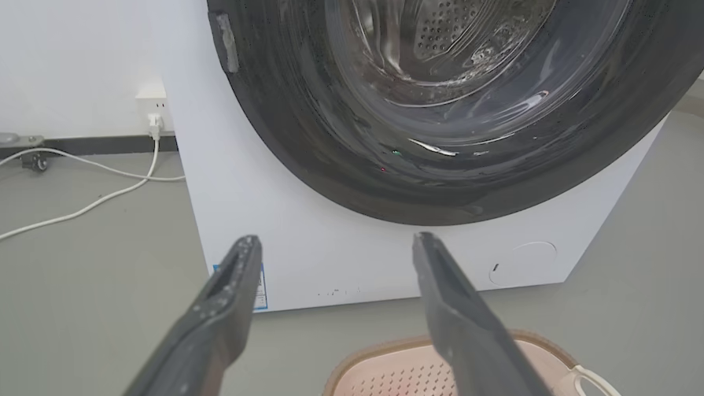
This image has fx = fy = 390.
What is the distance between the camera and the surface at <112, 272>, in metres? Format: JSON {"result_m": 0.719}
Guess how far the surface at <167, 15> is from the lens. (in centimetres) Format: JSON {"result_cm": 33.5}
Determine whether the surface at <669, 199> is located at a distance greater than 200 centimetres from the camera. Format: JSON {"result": false}
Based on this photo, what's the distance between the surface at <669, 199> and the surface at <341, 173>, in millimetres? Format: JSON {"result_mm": 986}
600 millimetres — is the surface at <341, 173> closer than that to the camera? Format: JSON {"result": true}
